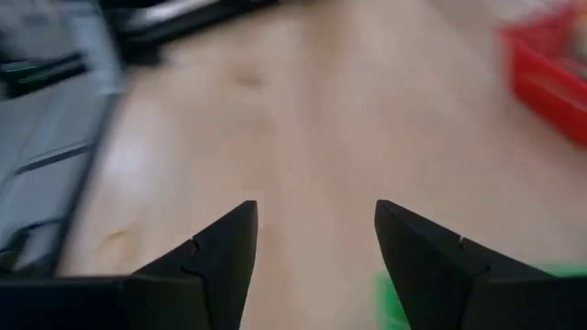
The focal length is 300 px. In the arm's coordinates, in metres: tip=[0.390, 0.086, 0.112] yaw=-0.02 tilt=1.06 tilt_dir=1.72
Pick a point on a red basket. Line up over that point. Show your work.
Red basket: pixel (548, 88)
Where the gripper would land: (361, 300)
Gap right in the picture ≈ 0.166 m
Gap up in the picture ≈ 0.135 m
Picture right, in the arm's axes = (cos(yaw), sin(yaw)) = (cos(-0.02), sin(-0.02)) = (1.000, -0.020)
Picture up, in the arm's axes = (-sin(yaw), cos(yaw)) = (0.020, 1.000)
Move = gap right · picture right + gap up · picture up = 0.166 · (1.000, -0.020) + 0.135 · (0.020, 1.000) = (0.169, 0.132) m
New position = tip + move = (0.390, 0.086) + (0.169, 0.132) = (0.559, 0.218) m
Distance to move = √(0.169² + 0.132²) = 0.214 m
Lined up before moving (within 0.02 m)? 0.214 ≥ 0.02, so no
